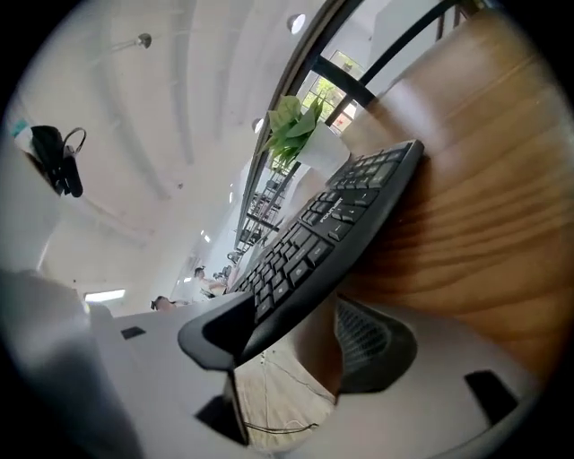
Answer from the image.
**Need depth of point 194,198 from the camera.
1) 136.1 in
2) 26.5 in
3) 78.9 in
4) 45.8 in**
1)

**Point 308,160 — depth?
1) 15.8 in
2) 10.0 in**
2)

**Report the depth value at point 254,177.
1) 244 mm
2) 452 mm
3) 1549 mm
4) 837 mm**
4)

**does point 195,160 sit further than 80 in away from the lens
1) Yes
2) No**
1)

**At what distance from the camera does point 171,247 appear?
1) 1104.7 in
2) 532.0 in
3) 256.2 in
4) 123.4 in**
4)

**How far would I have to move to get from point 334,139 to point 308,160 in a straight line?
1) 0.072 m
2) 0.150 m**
1)

